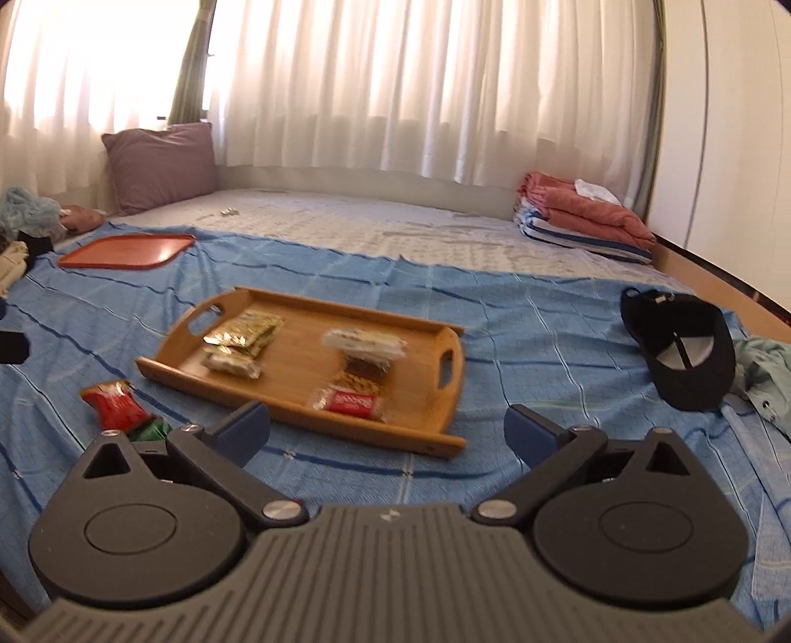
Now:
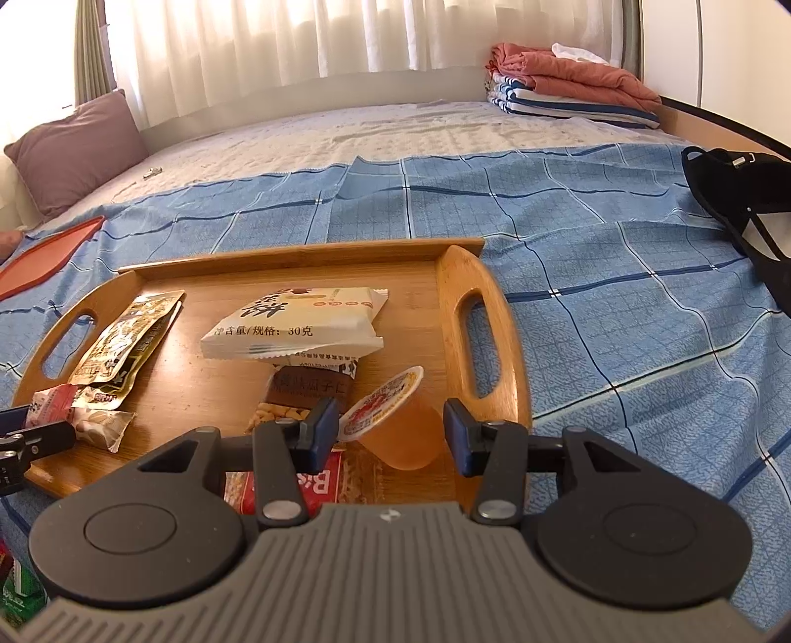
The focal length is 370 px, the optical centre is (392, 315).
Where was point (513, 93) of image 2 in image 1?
[531, 220]
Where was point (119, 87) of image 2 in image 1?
[208, 119]
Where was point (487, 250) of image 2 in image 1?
[466, 334]
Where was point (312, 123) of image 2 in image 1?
[366, 210]
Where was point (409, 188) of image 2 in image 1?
[430, 288]
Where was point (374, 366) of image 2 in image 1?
[394, 372]
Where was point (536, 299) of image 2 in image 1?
[484, 363]
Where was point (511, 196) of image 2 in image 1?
[495, 306]
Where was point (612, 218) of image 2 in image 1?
[556, 330]
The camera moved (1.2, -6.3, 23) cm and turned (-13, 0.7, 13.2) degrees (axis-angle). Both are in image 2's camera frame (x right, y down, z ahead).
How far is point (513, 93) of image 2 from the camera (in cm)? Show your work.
In image 1: (531, 220)
Lens distortion: too large to triangulate
Depth ≈ 93.0 cm
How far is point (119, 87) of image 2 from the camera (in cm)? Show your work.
In image 1: (208, 119)
Lens distortion: too large to triangulate
Depth ≈ 109.5 cm
